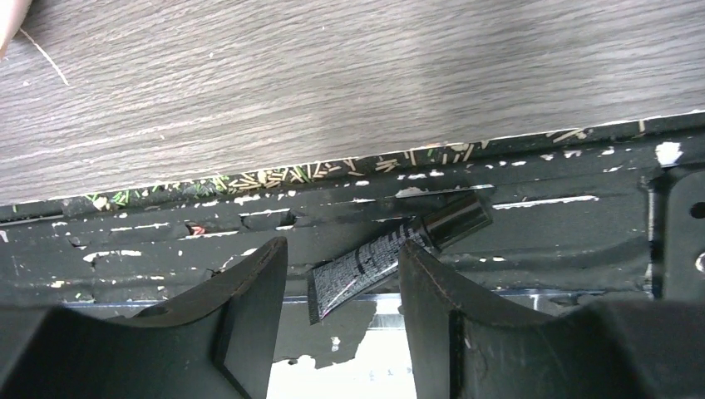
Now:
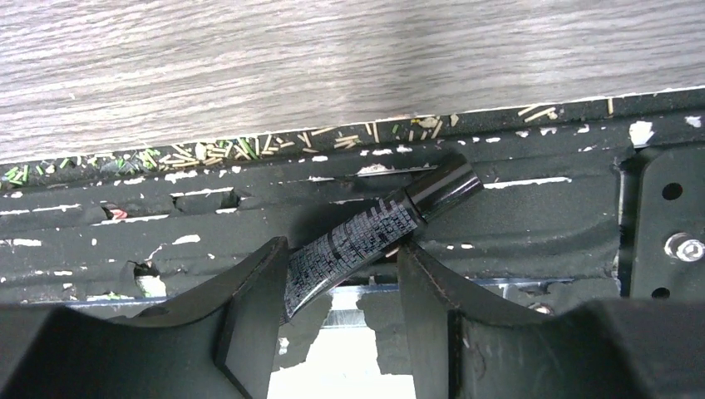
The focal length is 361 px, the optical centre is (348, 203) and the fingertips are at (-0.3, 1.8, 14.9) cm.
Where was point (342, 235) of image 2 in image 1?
[367, 253]
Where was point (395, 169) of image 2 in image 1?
[429, 191]
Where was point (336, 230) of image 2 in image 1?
[362, 249]
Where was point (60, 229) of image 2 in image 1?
[154, 243]
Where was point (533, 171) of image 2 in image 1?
[559, 191]
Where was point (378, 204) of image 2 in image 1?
[399, 230]
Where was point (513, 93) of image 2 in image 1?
[536, 121]
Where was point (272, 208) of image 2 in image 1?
[322, 225]
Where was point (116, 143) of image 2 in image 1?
[196, 173]
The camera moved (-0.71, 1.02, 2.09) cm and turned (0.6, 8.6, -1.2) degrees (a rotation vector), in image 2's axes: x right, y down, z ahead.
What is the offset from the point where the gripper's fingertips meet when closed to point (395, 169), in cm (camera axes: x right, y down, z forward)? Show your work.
Match in image 1: (429, 191)
Lens distortion: small
Without the rotation = (429, 191) rotated by (-0.6, -8.6, 1.2) degrees = (374, 196)
Parallax in y = 196 − 169 = 27 px
Pixels from centre = 196 − 203 = -7 px
Depth = (focal length × move down − pixels from centre × move ahead) / parallax = (361 × 1.02 − (-7) × 2.09) / 27 = (368.22 − (-14.63)) / 27 = 382.85 / 27 = 14.2 cm
Right of the camera = (x − centre x) × depth / focal length = (395 − 348) × 14.2 / 361 = 1.8 cm
Down from the camera = (y − centre y) × depth / focal length = (169 − 203) × 14.2 / 361 = -1.3 cm
From the fingertips = (right, down, depth) − fingertips = (1.8, -1.3, 14.2) − (-0.3, 1.8, 14.9) = (2.1, -3.1, -0.7) cm
Would closing now pinch that exact spot? no
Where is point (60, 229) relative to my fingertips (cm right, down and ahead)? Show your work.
Match in image 1: (154, 243)
Lens distortion: small
Without the rotation = (154, 243) rotated by (-0.6, -8.6, 1.2) degrees = (76, 246)
Parallax in y = 246 − 229 = 17 px
Pixels from centre = 246 − 203 = 43 px
Depth = (focal length × move down − pixels from centre × move ahead) / parallax = (361 × 1.02 − 43 × 2.09) / 17 = (368.22 − 89.87) / 17 = 278.35 / 17 = 16.4 cm
Right of the camera ≈ -13.3 cm
Down from the camera ≈ 1.2 cm
From the fingertips = (right, down, depth) − fingertips = (-13.3, 1.2, 16.4) − (-0.3, 1.8, 14.9) = (-13.0, -0.6, 1.5) cm
Would closing now pinch that exact spot? no
